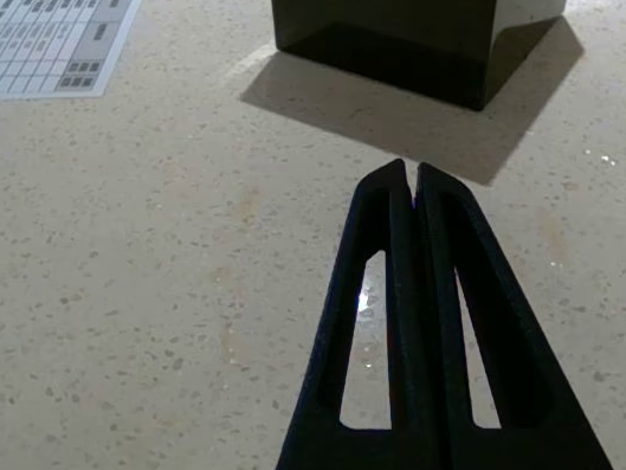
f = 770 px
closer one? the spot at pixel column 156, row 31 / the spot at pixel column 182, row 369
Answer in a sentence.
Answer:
The nearer one is the spot at pixel column 182, row 369.
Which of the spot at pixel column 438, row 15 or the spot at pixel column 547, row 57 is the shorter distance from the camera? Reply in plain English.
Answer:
The spot at pixel column 438, row 15, by the look of it.
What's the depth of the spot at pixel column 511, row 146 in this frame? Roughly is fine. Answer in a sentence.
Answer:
Its depth is about 0.39 metres.
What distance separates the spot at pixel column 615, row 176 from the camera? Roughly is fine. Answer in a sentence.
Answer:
The camera is 0.37 metres from the spot at pixel column 615, row 176.
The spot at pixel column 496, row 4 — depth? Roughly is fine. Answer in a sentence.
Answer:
It's about 0.36 metres away.
